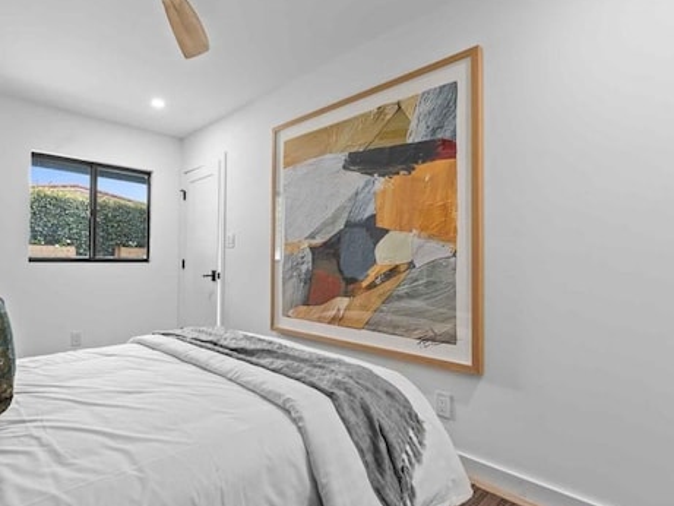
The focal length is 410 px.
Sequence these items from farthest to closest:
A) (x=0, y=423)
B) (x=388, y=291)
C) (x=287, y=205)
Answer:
(x=287, y=205) → (x=388, y=291) → (x=0, y=423)

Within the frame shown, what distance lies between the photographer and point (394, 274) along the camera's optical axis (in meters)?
2.45

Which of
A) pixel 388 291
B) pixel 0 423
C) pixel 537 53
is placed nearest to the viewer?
pixel 0 423

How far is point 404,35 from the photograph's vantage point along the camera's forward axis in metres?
2.52

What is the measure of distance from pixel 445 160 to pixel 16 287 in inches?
138

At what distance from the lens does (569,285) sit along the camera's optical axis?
1924 millimetres

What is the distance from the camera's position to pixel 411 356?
2349 millimetres

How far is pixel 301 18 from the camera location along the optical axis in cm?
241

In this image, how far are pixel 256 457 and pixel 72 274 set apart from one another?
3.37 m

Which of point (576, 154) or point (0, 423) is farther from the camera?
point (576, 154)

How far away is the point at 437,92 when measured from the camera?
233 cm

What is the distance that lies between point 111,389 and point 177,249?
3204 mm

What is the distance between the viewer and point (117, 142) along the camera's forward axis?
386 cm

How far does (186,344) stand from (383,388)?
1.04m

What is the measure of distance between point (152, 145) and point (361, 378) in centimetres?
370

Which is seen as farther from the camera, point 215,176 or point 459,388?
point 215,176

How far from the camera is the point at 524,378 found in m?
2.02

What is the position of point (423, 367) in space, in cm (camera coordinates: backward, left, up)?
(-233, -47, -64)

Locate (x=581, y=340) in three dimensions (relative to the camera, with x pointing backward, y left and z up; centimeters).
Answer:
(-188, -104, -38)

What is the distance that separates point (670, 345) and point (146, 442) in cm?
188

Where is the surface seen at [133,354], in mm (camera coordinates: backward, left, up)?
(-1861, 986, -491)

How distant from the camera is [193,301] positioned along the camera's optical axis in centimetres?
414

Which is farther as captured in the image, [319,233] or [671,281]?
[319,233]
